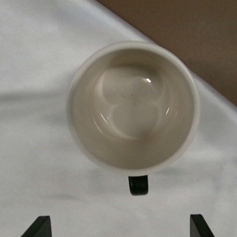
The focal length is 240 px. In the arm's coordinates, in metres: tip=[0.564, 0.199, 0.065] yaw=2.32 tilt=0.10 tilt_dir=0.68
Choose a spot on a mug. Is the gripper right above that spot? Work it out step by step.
Mug: at (133, 106)
Where the gripper would land: (126, 169)
Offset right in the picture ≈ 0.009 m
Offset up in the picture ≈ 0.068 m
Picture right, in the arm's axes = (cos(yaw), sin(yaw)) = (cos(2.32), sin(2.32)) = (-0.681, 0.732)
Picture up, in the arm's axes = (-sin(yaw), cos(yaw)) = (-0.732, -0.681)
Move = offset right × picture right + offset up × picture up = 0.009 × (-0.681, 0.732) + 0.068 × (-0.732, -0.681) = (-0.056, -0.040) m
Goal = tip + move = (0.564, 0.199) + (-0.056, -0.040) = (0.508, 0.159) m
Length of the move = √((-0.056)² + (-0.040)²) = 0.069 m
Lined up (within 0.02 m)? 0.069 ≥ 0.02, so no
